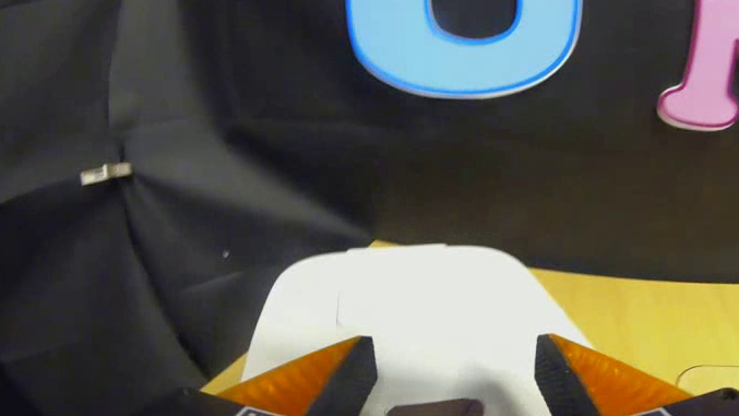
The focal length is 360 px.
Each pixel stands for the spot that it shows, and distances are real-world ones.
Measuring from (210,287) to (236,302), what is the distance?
7.4 centimetres

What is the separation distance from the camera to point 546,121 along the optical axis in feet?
1.239

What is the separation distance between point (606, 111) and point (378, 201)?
1.282 ft

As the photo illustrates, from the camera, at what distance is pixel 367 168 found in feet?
1.825

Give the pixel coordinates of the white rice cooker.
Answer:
(426, 308)

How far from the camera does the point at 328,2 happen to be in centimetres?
40.0

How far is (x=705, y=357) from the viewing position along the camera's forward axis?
291 mm

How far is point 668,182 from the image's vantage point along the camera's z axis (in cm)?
34.3

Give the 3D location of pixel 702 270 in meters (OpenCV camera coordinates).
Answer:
(0.565, 0.145, 0.394)

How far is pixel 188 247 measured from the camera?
0.664 metres

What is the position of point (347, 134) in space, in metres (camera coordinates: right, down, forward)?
(-0.036, -0.125, 0.525)

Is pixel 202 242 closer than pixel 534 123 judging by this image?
No

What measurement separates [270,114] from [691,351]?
814mm

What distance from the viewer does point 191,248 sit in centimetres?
66.8

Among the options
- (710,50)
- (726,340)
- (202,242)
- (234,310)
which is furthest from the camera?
(234,310)

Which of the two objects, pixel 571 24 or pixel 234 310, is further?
pixel 234 310

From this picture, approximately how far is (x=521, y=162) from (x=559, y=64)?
160mm

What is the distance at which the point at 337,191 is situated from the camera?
623 mm
